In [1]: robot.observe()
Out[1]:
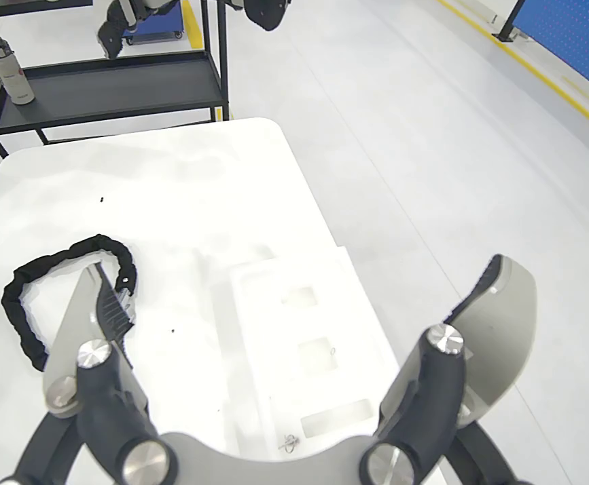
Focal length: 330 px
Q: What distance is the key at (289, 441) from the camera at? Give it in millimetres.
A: 395 mm
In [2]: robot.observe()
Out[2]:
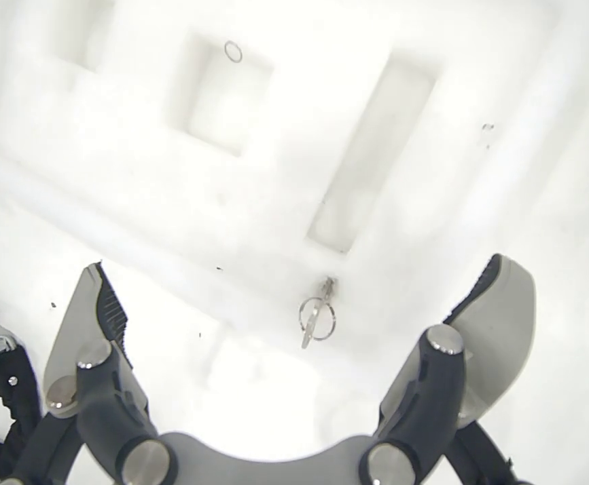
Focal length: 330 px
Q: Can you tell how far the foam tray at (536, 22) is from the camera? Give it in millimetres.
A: 130 mm
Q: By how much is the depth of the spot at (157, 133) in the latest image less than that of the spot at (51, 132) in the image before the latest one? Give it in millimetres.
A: 1183 mm
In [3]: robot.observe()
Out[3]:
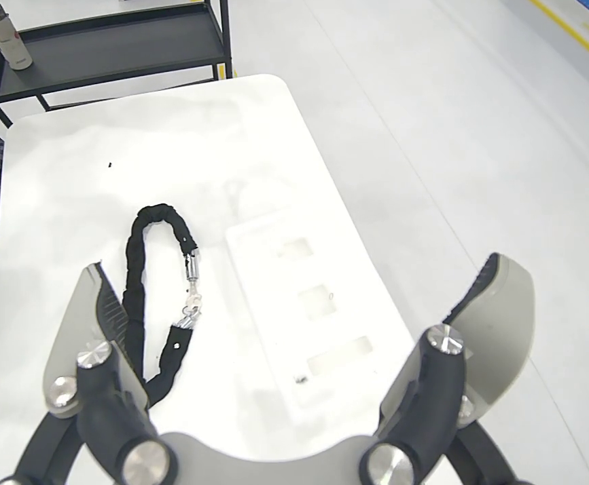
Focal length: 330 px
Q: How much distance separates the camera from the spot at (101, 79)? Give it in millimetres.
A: 987 mm
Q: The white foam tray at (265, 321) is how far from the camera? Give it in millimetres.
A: 465 mm
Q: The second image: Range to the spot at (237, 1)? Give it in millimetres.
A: 158 mm
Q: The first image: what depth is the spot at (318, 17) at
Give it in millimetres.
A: 2378 mm
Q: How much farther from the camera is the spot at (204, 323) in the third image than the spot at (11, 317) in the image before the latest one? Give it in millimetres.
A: 222 mm
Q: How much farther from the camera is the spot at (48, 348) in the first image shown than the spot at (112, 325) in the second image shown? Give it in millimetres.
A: 342 mm
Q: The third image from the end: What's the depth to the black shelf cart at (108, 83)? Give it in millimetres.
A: 1111 mm
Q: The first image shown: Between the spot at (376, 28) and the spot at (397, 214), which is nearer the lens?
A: the spot at (397, 214)
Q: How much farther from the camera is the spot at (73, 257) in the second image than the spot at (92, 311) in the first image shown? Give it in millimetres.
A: 149 mm
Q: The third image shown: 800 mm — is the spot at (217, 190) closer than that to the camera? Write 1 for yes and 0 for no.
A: 1
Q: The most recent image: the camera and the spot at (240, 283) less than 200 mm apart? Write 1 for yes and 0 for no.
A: 0
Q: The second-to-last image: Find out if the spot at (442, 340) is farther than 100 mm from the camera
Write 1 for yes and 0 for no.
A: 0
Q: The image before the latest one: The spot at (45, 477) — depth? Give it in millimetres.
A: 69 mm
